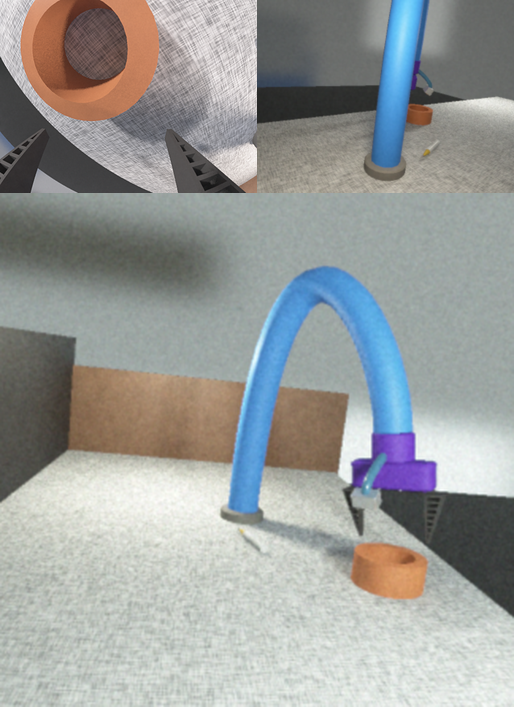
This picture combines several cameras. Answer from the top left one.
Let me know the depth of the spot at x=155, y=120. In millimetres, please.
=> The spot at x=155, y=120 sits about 147 millimetres away.
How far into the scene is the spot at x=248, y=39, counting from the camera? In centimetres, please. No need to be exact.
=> Somewhere near 8 centimetres.
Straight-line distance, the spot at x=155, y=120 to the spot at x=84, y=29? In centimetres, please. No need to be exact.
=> Straight line: 13 centimetres.
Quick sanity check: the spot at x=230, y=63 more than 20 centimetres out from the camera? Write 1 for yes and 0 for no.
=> 0
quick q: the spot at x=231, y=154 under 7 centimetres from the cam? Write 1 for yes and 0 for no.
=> 0
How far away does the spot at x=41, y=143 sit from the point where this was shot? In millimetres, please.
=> Close to 81 millimetres.
